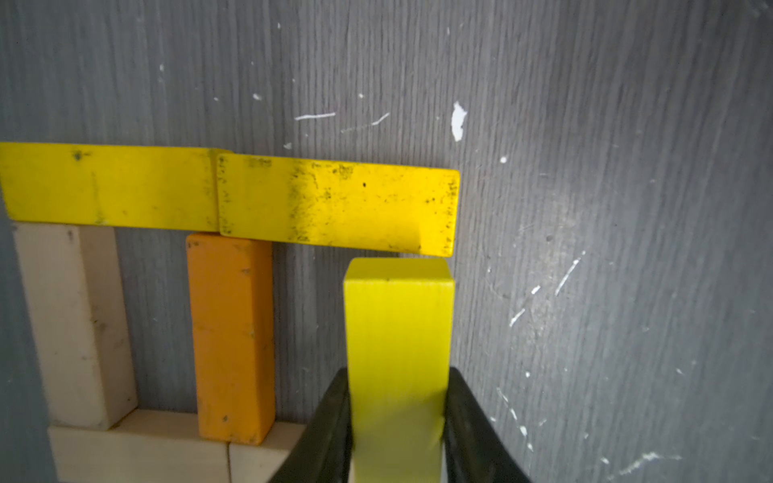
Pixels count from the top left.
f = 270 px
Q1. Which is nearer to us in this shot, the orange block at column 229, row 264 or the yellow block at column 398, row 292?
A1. yellow block

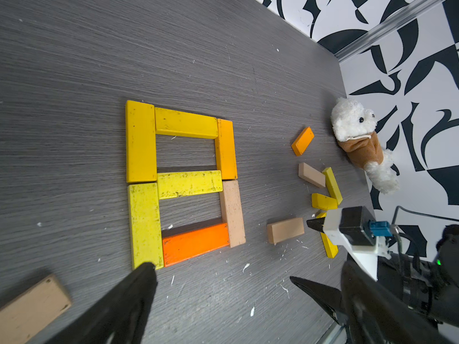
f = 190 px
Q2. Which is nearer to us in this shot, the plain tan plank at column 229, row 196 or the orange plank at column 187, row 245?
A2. orange plank

